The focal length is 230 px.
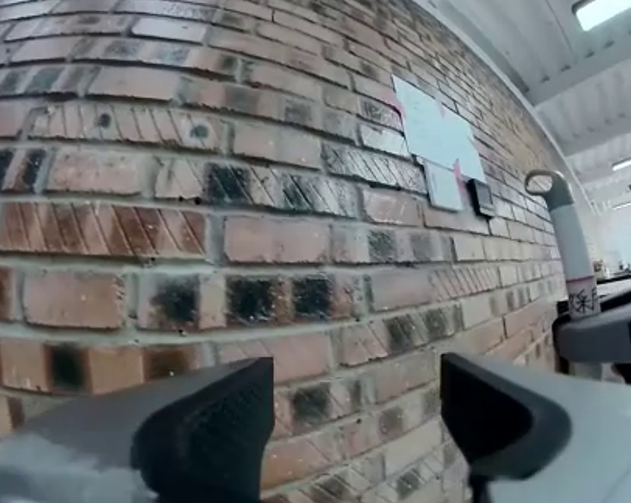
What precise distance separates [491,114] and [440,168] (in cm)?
60.9

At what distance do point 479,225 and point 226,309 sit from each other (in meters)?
0.49

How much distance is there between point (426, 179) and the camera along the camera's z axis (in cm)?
37.6

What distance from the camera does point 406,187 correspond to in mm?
350

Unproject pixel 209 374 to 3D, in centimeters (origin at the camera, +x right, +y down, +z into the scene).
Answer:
(-3.5, 3.9, 7.0)

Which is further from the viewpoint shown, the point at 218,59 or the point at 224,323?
the point at 218,59

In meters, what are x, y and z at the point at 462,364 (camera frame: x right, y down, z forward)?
(0.051, 0.041, 0.069)

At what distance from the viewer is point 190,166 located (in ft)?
0.75

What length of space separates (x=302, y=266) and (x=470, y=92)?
0.87 m

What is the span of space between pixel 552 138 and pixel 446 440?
2906 mm

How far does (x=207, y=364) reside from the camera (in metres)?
0.20

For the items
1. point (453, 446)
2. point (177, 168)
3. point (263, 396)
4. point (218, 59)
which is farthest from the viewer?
point (453, 446)

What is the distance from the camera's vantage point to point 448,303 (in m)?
0.34

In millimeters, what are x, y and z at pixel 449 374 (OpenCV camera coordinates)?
(48, 47, 73)

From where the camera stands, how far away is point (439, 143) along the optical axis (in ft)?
1.38

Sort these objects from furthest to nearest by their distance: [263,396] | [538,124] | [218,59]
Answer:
[538,124] > [218,59] > [263,396]

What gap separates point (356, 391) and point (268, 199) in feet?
0.80

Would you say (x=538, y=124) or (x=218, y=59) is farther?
(x=538, y=124)

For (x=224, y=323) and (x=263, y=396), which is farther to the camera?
(x=224, y=323)

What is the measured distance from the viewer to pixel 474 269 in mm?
388

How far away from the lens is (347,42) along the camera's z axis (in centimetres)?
37.6

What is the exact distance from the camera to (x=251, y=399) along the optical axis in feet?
0.24

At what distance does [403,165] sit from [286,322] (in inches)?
11.99
